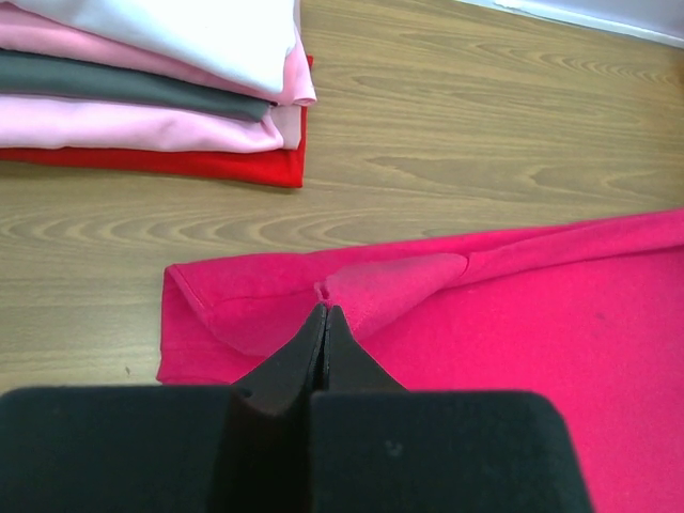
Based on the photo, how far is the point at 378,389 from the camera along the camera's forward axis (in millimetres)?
78

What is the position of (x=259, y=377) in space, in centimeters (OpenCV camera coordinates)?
(-1.7, 2.3, 8.4)

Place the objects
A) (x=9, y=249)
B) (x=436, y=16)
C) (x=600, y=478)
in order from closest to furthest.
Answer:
(x=9, y=249), (x=600, y=478), (x=436, y=16)

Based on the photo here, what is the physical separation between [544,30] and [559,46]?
0.029m

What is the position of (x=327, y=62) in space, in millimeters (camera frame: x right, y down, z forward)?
(-18, -203, 425)

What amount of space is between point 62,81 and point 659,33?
75.9 cm

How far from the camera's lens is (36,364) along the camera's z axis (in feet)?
0.926

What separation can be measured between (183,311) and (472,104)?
37.1 centimetres

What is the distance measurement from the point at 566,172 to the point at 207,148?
1.283 feet

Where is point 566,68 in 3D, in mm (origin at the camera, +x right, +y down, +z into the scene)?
(283, -245, 527)

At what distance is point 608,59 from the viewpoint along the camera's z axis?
0.557 meters

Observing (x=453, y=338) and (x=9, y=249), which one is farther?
(x=453, y=338)

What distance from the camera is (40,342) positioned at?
0.287m

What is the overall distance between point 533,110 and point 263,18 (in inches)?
13.83

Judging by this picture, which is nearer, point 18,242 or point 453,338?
point 18,242

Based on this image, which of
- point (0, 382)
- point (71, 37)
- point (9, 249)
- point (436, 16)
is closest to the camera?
point (71, 37)

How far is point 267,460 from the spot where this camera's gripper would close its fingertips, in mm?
98

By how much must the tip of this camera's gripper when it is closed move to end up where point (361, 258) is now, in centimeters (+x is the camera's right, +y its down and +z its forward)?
(2.1, -2.2, 21.8)

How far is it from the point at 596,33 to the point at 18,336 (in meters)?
0.733

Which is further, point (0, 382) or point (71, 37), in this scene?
point (0, 382)

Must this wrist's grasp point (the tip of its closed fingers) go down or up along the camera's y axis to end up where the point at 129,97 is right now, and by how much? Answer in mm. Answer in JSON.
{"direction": "up", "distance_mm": 130}

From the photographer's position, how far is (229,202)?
35.3 centimetres

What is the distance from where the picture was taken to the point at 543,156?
1.542ft

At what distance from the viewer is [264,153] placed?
13.61 inches

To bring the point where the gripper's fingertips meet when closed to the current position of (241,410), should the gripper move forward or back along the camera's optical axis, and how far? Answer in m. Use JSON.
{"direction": "back", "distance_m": 0.109}

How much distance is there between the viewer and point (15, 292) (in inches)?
11.48

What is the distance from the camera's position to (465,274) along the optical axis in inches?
15.04
